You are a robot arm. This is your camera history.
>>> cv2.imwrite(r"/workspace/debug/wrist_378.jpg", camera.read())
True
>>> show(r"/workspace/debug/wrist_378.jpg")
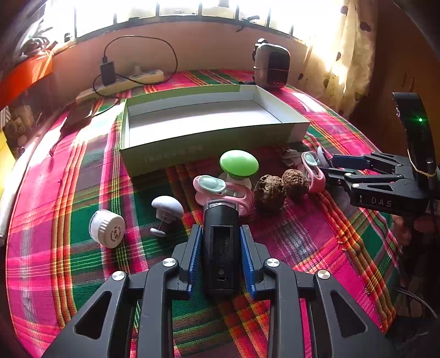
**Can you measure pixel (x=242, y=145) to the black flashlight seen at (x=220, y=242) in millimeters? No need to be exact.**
120

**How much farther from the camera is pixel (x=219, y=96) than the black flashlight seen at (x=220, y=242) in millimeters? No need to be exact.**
170

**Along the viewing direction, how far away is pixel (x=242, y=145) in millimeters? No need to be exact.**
188

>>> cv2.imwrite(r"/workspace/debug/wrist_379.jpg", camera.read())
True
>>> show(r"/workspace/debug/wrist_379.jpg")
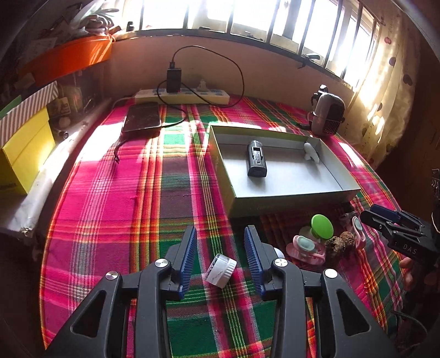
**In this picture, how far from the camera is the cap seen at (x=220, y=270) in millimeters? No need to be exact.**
122

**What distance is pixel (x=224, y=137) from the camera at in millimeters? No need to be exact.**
271

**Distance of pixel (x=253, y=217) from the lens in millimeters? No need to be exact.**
190

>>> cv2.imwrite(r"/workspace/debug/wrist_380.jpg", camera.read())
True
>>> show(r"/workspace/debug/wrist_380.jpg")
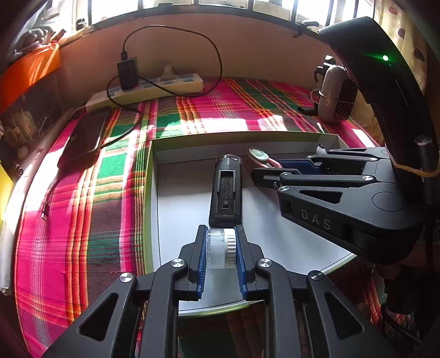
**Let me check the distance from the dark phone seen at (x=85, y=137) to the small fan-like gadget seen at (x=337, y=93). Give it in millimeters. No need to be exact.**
442

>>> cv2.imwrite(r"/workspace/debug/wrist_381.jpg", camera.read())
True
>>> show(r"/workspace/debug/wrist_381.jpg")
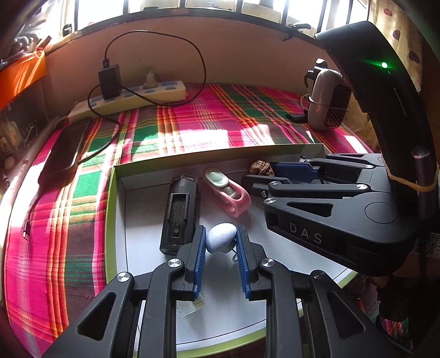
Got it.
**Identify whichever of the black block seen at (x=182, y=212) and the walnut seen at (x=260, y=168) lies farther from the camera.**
walnut

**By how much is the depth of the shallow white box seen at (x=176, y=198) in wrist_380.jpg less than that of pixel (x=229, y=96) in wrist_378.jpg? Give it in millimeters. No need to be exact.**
131

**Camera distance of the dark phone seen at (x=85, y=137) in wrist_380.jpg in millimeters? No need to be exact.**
187

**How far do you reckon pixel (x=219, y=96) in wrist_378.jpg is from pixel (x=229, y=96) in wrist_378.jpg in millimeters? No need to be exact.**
22

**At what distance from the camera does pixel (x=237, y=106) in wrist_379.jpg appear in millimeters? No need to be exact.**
443

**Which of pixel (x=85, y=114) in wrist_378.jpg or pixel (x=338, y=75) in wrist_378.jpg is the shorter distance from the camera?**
pixel (x=85, y=114) in wrist_378.jpg

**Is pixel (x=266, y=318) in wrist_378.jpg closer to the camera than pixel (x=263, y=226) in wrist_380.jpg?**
yes

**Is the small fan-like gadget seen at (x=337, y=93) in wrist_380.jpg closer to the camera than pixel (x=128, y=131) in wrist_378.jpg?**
no

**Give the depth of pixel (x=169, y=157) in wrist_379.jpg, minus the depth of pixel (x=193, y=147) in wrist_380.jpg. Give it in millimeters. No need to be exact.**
78

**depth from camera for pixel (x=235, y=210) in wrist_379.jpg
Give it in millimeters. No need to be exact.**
175

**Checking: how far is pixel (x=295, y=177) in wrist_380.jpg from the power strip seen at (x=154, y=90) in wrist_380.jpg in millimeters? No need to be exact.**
308

